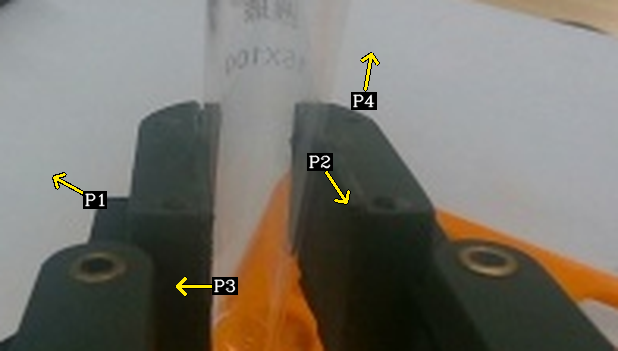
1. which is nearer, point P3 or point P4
point P3
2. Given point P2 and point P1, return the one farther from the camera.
point P1
